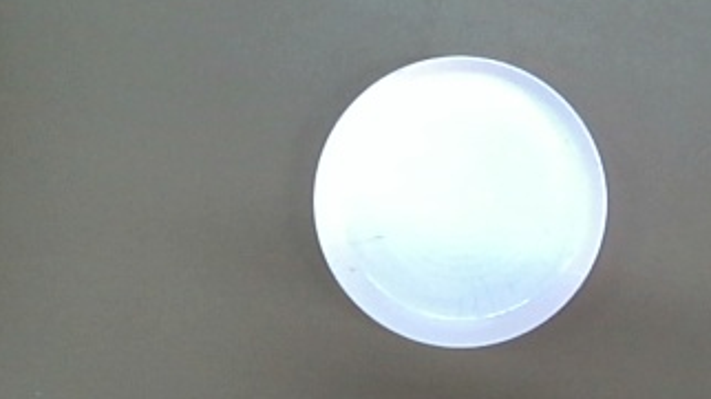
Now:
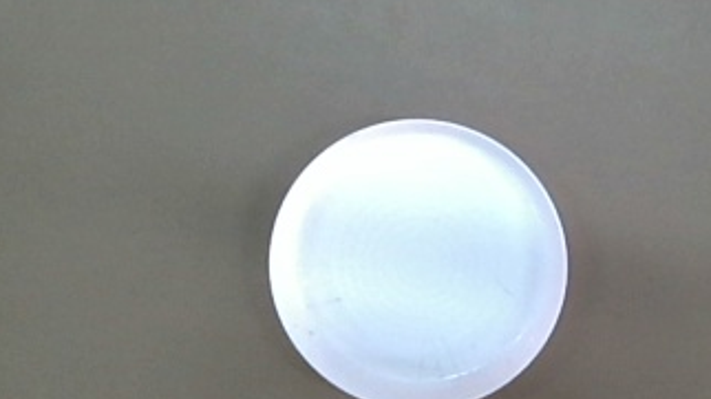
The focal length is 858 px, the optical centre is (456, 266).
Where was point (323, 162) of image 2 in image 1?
[369, 97]
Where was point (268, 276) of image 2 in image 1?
[312, 211]
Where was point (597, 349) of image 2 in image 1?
[634, 290]
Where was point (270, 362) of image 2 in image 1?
[312, 298]
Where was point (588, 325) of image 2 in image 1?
[626, 266]
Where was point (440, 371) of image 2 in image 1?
[479, 309]
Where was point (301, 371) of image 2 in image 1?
[342, 308]
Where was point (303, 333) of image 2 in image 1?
[345, 270]
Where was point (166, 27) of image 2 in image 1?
out of view
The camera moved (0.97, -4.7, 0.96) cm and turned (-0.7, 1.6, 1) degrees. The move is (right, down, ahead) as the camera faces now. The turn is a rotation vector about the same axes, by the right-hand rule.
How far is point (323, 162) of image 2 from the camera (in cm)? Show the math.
In image 1: (369, 97)
Lens distortion: small
Without the rotation = (369, 97) rotated by (0.7, -1.6, -1) degrees = (341, 87)
Disparity in y = 87 − 162 = -75 px
Pixels from centre = 87 − 266 = -179 px
Depth = (focal length × move down − pixels from centre × move ahead) ÷ disparity = (858 × (-4.7) − (-179) × 0.96) ÷ (-75) = (-4032.6 − (-171.84)) ÷ (-75) = -3860.76 ÷ (-75) = 51.5 cm
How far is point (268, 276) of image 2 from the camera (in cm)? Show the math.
In image 1: (312, 211)
Lens distortion: small
Without the rotation = (312, 211) rotated by (0.7, -1.6, -1) degrees = (286, 203)
Disparity in y = 203 − 276 = -73 px
Pixels from centre = 203 − 266 = -63 px
Depth = (focal length × move down − pixels from centre × move ahead) ÷ disparity = (858 × (-4.7) − (-63) × 0.96) ÷ (-73) = (-4032.6 − (-60.48)) ÷ (-73) = -3972.12 ÷ (-73) = 54.4 cm
